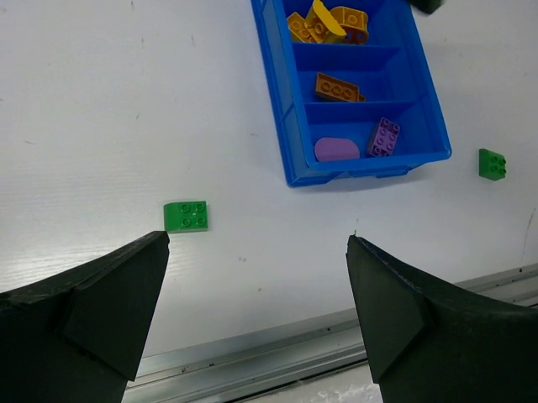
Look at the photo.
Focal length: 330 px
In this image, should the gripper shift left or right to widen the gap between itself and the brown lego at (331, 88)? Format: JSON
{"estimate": "left"}
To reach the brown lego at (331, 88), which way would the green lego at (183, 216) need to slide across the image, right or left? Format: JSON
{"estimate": "right"}
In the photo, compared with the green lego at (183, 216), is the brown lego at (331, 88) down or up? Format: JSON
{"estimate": "up"}
